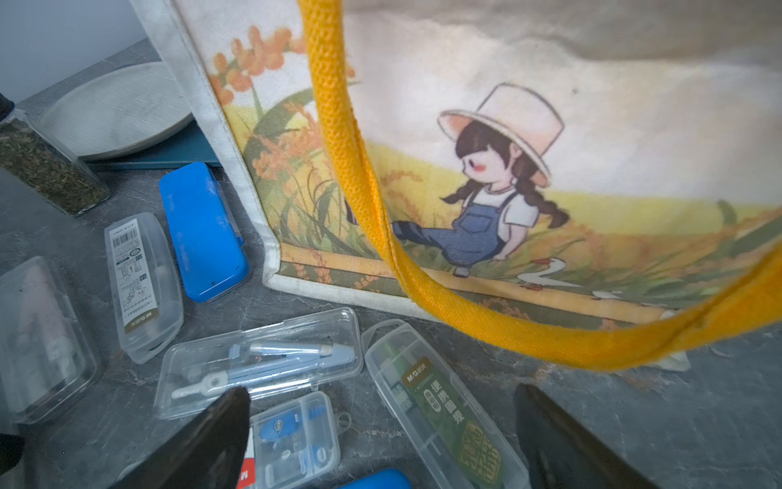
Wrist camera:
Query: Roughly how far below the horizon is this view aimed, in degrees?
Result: 57
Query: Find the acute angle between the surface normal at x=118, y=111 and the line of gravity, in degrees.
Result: 3
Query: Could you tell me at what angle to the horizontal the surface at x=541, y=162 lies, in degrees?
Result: 79
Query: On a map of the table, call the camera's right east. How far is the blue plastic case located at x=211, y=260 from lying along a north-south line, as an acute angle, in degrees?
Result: 33
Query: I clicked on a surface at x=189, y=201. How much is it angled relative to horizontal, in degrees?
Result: 2
